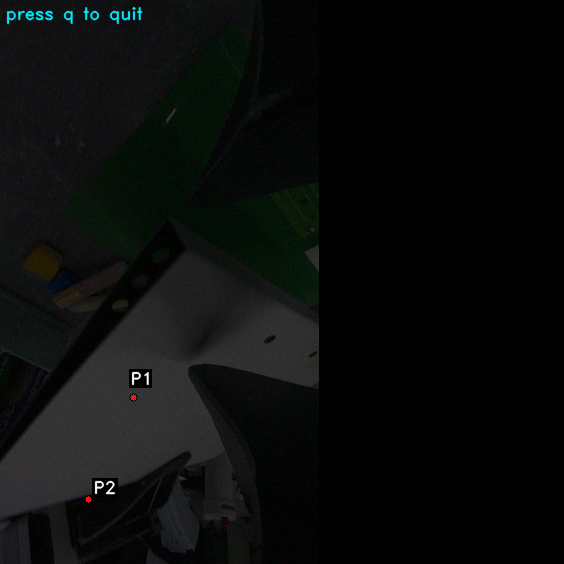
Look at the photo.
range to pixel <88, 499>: 27.8cm
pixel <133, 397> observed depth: 16.1cm
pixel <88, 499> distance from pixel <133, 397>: 19.6cm
